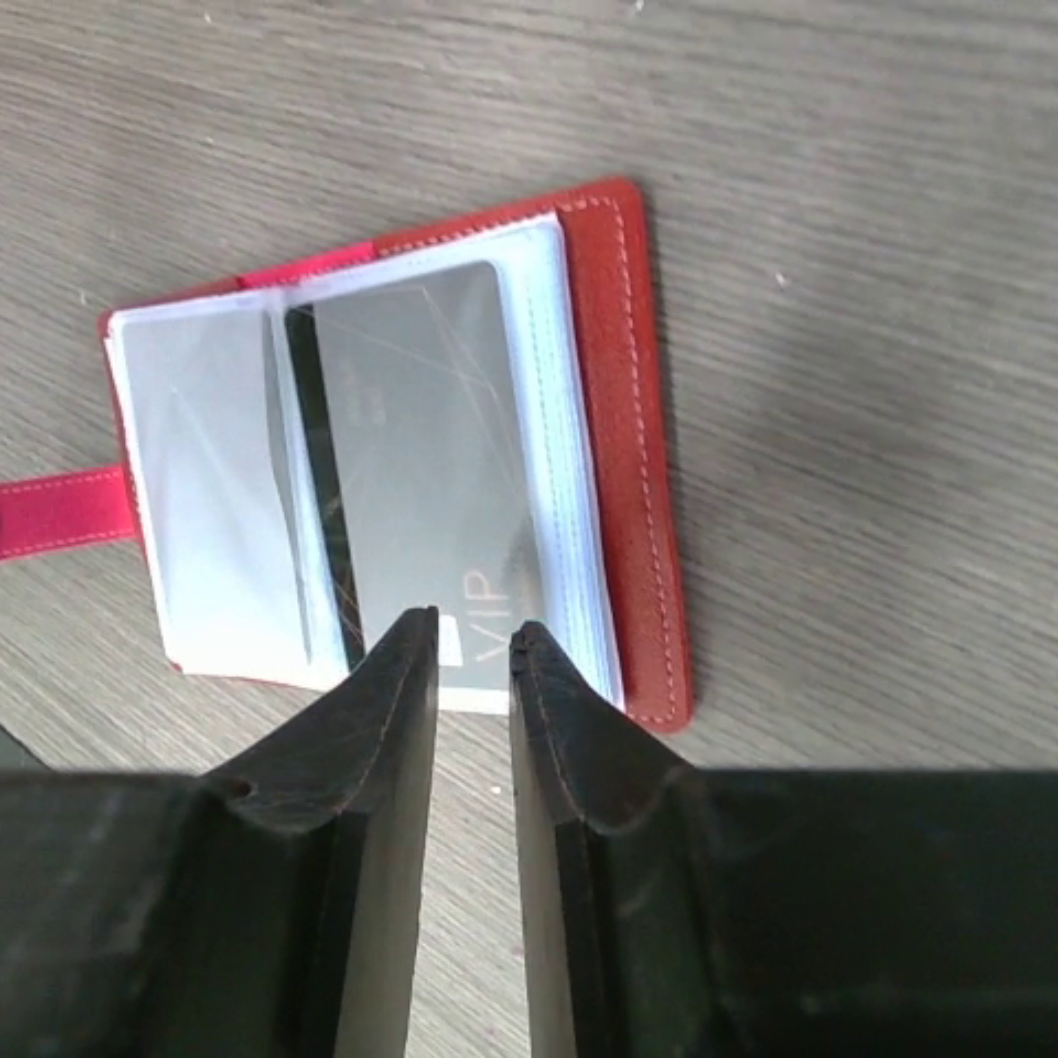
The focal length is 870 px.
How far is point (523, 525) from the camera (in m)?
0.165
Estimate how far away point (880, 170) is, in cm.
13.2
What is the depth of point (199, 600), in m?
0.220
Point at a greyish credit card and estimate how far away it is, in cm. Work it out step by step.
Location: (402, 369)
Edges: (388, 284), (455, 687)
Apparent size = √((455 − 388)² + (687 − 284)²) = 409 px
Actual size ≈ 8.4 cm
Distance = focal length × actual size ÷ apparent size = 870 × 8.4 ÷ 409 = 17.9 cm
